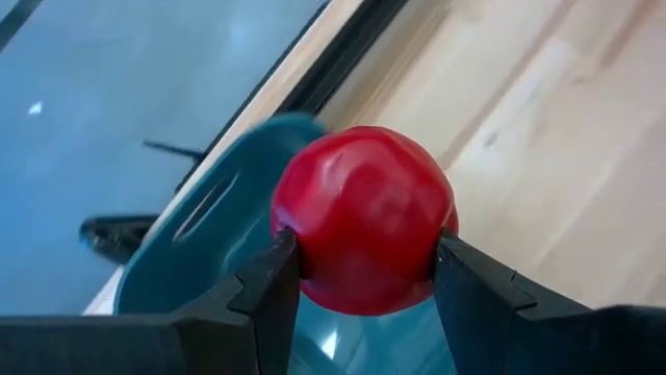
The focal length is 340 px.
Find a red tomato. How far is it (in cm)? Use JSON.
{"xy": [364, 196], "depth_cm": 9.5}
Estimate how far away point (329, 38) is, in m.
0.228
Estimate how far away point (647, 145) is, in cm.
22.4
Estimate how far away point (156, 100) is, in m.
1.186
